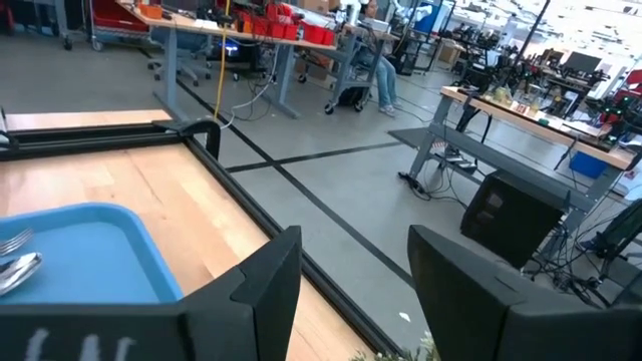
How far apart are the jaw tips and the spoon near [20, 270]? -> roughly 42.7 cm
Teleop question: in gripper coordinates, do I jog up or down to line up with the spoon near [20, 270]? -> down
